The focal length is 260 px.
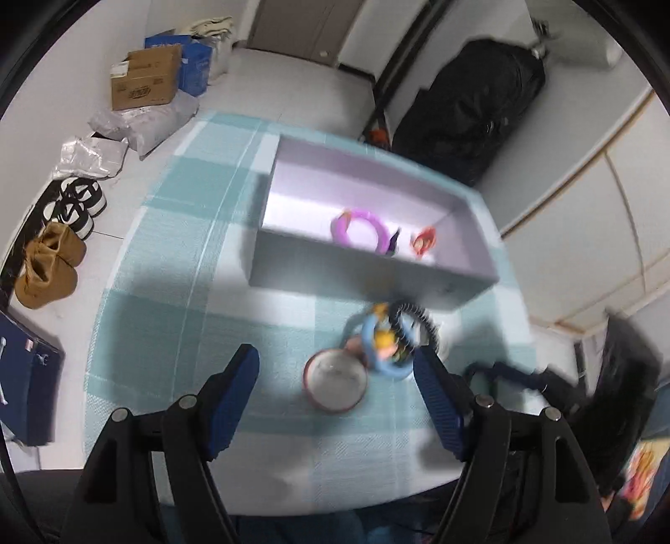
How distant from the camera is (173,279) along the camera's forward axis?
0.149 metres

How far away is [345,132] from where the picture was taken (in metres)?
1.131

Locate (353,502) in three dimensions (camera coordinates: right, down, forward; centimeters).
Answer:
(1.2, 14.0, 12.2)

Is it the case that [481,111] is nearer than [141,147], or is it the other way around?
[481,111]

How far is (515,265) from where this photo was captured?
1.711 feet

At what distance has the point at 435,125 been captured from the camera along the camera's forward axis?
0.431 metres

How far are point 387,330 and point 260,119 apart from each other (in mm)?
289

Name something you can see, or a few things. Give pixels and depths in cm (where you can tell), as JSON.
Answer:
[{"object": "purple ring", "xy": [360, 230]}, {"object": "round red-rimmed badge", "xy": [335, 383], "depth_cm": 15.9}, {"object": "black bead bracelet", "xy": [413, 322]}, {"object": "cartoon charm", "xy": [385, 352], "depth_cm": 16.0}, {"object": "lavender box", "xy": [335, 268], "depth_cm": 15.1}]

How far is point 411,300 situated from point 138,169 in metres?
0.944

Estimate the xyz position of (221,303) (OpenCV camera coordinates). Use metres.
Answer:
(-0.073, 0.012, 0.157)

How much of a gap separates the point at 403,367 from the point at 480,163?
48.5cm

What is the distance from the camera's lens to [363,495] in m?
0.126

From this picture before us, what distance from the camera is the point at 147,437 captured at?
55 millimetres

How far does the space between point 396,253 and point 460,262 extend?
6.2 centimetres

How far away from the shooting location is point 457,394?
7.5 centimetres

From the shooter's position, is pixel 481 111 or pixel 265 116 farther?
pixel 265 116

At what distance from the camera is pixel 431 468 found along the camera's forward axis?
5.85 inches
